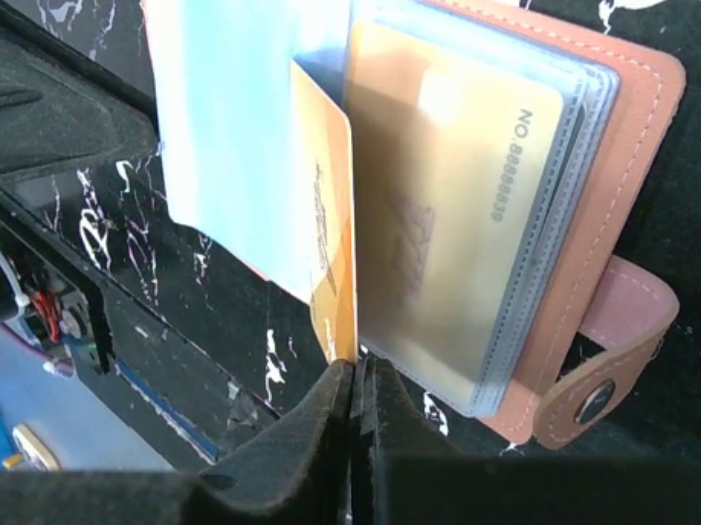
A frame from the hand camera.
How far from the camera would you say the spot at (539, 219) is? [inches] 4.9
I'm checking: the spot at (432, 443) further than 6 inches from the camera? No
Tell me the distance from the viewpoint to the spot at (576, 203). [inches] 4.7
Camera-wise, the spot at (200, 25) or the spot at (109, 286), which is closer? spot at (200, 25)
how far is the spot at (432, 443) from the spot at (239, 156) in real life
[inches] 4.9
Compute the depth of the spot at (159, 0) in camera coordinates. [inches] 7.0
